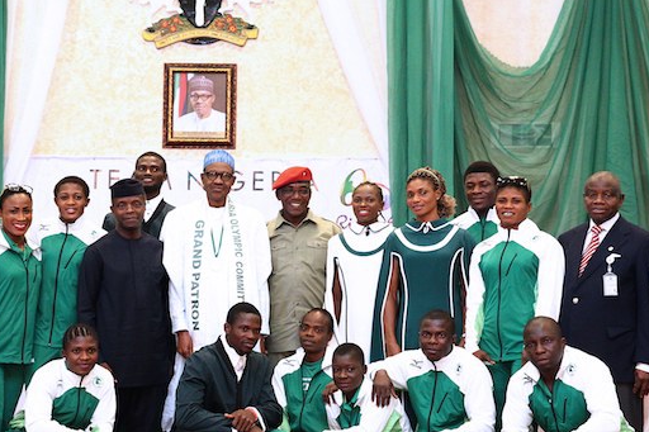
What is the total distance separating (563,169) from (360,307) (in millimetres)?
2620

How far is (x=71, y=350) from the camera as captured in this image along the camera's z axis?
15.1 feet

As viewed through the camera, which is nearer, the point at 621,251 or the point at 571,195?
the point at 621,251

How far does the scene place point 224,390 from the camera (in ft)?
15.8

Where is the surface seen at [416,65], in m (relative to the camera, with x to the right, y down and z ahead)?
(0.58, -0.96, 7.22)

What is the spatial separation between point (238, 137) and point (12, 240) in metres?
2.67

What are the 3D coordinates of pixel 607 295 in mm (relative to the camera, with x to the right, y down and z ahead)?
(1180, 333, 4751)

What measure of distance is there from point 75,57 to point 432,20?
2.37 m

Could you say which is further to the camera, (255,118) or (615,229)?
(255,118)

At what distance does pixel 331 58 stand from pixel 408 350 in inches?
121

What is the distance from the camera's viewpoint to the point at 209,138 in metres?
7.37

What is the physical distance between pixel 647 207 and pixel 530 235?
107 inches

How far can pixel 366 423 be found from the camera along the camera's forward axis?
470 centimetres

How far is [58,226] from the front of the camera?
203 inches

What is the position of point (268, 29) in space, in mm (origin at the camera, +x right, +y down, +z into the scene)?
(-376, -1241, 7483)

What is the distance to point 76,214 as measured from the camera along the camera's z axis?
16.7 feet

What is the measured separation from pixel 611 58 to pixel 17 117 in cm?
387

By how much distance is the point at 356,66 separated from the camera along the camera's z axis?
24.3 feet

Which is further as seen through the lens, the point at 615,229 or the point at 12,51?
the point at 12,51

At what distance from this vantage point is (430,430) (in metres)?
4.71

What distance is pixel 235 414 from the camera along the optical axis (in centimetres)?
467
